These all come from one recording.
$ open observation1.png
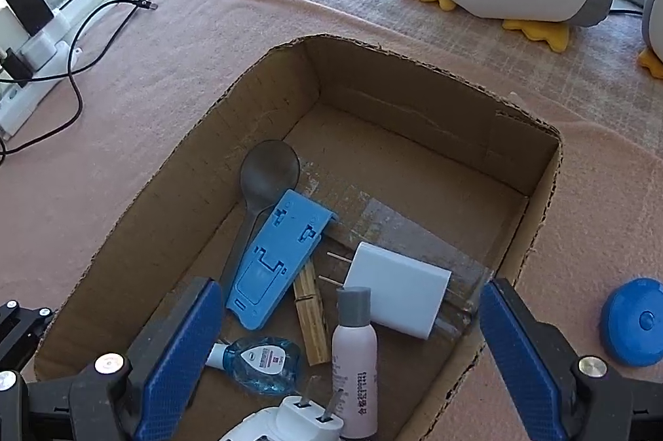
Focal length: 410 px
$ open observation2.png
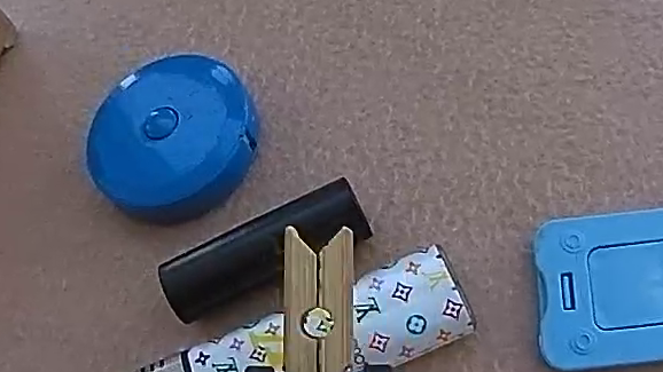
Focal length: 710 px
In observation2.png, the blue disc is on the left.
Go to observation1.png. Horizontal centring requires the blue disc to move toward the left.
